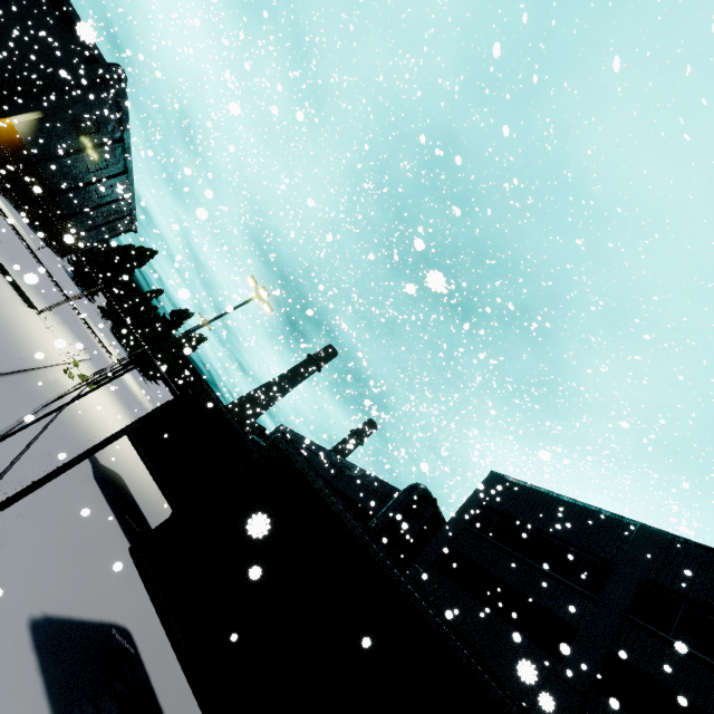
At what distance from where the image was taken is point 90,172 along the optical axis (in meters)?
50.8

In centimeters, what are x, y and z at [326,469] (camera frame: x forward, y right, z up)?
(3328, -286, -1045)

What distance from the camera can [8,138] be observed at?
3688cm

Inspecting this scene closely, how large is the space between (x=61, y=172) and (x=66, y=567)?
59.9m

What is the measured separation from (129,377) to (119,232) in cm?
5589

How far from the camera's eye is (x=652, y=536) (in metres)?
15.3

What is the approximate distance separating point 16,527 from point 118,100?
49.3m

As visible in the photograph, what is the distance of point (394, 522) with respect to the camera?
77.0 feet

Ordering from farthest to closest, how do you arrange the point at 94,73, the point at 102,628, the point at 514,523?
the point at 94,73 > the point at 514,523 > the point at 102,628

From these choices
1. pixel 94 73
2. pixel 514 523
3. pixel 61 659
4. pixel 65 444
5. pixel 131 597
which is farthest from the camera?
pixel 94 73

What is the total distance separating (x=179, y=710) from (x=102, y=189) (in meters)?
13.8

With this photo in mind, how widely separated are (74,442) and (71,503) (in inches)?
122

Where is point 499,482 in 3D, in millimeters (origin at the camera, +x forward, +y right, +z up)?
(21812, 8691, -7668)

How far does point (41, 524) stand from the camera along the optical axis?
6594mm

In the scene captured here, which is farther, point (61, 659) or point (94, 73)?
point (94, 73)

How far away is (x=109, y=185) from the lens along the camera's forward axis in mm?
57469

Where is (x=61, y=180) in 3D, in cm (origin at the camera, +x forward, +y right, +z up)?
(4888, -4040, 2421)

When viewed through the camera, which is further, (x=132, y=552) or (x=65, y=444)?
(x=65, y=444)

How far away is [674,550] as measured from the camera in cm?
1464

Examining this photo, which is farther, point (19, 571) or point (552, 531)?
point (552, 531)

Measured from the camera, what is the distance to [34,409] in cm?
941

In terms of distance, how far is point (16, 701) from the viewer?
13.0 feet

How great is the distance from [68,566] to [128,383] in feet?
114
